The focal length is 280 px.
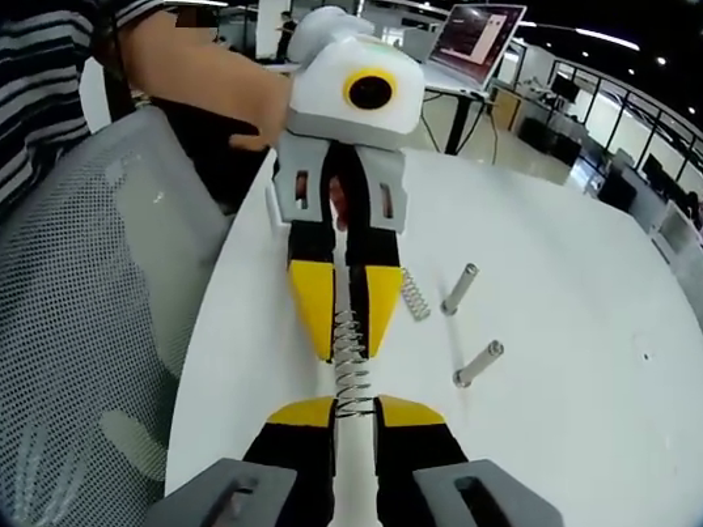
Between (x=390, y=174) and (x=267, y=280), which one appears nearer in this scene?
(x=390, y=174)

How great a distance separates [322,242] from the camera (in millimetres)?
138

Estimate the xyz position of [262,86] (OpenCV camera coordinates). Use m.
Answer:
(-0.074, -0.152, 0.193)

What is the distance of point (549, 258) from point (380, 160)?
1.066 ft

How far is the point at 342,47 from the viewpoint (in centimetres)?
10.9

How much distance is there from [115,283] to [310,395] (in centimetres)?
17.9

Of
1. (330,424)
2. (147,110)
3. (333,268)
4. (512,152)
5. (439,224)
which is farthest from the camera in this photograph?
(512,152)

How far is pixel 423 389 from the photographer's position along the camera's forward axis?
19.3 cm

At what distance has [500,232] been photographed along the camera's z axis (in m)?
0.357

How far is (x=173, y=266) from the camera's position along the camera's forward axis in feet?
0.739

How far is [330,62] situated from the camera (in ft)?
0.371

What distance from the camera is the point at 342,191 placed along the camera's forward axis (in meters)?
0.190

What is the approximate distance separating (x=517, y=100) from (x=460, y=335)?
523.5 centimetres

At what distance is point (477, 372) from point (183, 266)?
27.7 centimetres

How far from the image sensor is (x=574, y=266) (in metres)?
0.332

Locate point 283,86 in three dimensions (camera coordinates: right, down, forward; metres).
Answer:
(-0.054, -0.145, 0.188)

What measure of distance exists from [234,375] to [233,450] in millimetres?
59

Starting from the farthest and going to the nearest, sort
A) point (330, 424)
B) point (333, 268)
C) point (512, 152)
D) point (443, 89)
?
point (512, 152) → point (443, 89) → point (333, 268) → point (330, 424)

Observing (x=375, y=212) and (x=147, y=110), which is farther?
(x=147, y=110)

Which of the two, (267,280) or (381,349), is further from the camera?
(267,280)

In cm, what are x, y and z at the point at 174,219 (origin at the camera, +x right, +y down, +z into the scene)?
(-17.3, -4.6, 23.1)

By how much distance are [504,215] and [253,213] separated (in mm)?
375

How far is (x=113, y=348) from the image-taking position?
0.145m
